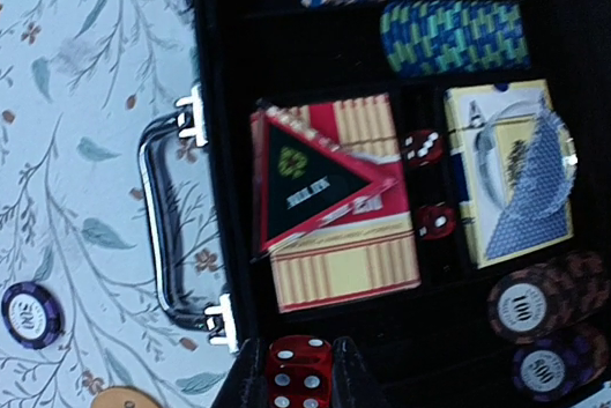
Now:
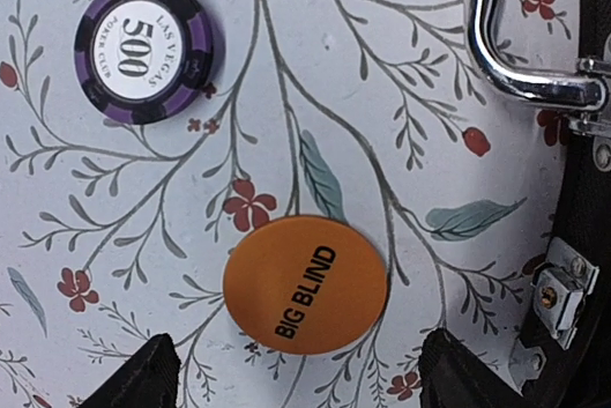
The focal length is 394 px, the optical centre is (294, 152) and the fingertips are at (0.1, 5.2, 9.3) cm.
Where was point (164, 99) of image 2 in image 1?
[43, 339]
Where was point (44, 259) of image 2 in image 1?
out of view
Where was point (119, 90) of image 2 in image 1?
[24, 334]
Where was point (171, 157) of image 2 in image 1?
[55, 362]
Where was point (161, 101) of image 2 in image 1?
[42, 339]
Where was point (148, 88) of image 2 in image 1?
[35, 334]
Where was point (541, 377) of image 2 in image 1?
out of view
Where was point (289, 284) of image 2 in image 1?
out of view
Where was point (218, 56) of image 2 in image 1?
[62, 317]
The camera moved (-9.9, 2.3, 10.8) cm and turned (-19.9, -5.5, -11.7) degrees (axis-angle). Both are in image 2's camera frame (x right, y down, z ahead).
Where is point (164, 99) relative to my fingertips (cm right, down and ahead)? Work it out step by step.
Match in image 1: (43, 339)
Lens distortion: too large to triangulate
Estimated depth ~ 9.8 cm
Right of the camera = (x - centre x) * depth / focal length = (164 - 294) * 9.8 / 394 = -3.2 cm
Down from the camera = (y - centre y) * depth / focal length = (99 - 152) * 9.8 / 394 = -1.3 cm
Offset = (right, down, depth) - fingertips = (-3.2, -1.3, 9.8) - (0.1, 5.2, 9.3) = (-3.3, -6.5, 0.5) cm
Between the fingers? no
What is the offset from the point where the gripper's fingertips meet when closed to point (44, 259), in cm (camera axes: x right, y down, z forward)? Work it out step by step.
Match in image 1: out of view, so can't triangulate
Estimated depth ~ 11.9 cm
Right of the camera ~ -9.0 cm
Down from the camera ~ 3.9 cm
Offset = (right, down, depth) - fingertips = (-9.0, 3.9, 11.9) - (0.1, 5.2, 9.3) = (-9.1, -1.3, 2.6) cm
Between the fingers? no
